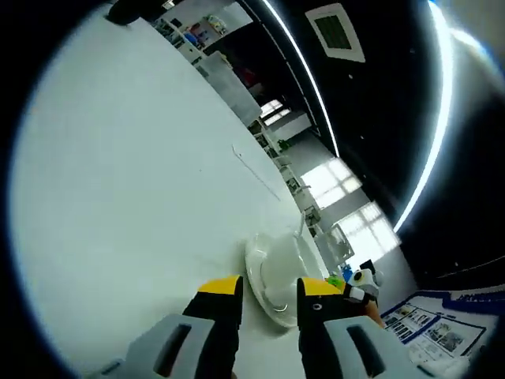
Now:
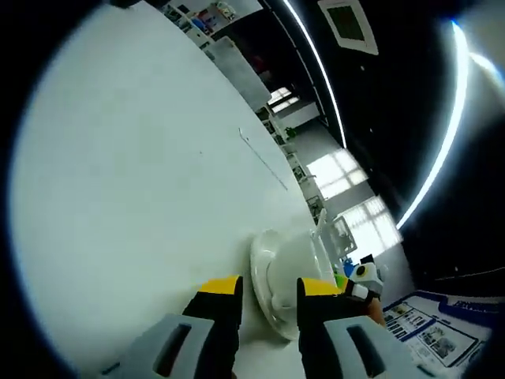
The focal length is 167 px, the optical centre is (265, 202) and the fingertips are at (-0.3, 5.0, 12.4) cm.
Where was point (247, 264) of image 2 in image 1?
[243, 264]
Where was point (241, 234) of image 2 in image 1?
[235, 238]
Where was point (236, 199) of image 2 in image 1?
[232, 208]
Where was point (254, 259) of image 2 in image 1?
[248, 259]
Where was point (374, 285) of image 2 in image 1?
[370, 288]
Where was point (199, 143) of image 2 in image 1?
[193, 157]
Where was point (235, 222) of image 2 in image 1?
[231, 228]
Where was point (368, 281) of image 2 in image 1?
[365, 285]
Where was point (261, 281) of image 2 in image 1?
[256, 279]
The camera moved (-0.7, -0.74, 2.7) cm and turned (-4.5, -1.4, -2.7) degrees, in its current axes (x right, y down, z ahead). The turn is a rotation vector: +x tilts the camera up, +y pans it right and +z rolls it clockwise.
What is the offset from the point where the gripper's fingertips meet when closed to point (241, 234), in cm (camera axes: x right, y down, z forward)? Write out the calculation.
Same point in image 1: (235, 238)
Lens distortion: too large to triangulate
Depth ≈ 18.1 cm
Right of the camera = (x - centre x) * depth / focal length = (241 - 265) * 18.1 / 167 = -2.6 cm
Down from the camera = (y - centre y) * depth / focal length = (234 - 202) * 18.1 / 167 = 3.5 cm
From the fingertips = (right, down, depth) - fingertips = (-2.6, 3.5, 18.1) - (-0.3, 5.0, 12.4) = (-2.3, -1.5, 5.7) cm
Between the fingers? no
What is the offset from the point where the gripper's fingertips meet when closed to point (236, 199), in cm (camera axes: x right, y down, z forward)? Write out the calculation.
Same point in image 1: (232, 208)
Lens distortion: small
Without the rotation = (232, 208) rotated by (4.5, 1.4, 2.7) degrees = (236, 193)
Disparity in y = 193 - 199 = -6 px, too small to triangulate
Depth ≈ 21.0 cm
Right of the camera = (x - centre x) * depth / focal length = (236 - 265) * 21.0 / 167 = -3.6 cm
Down from the camera = (y - centre y) * depth / focal length = (199 - 202) * 21.0 / 167 = -0.4 cm
From the fingertips = (right, down, depth) - fingertips = (-3.6, -0.4, 21.0) - (-0.3, 5.0, 12.4) = (-3.3, -5.4, 8.6) cm
Between the fingers? no
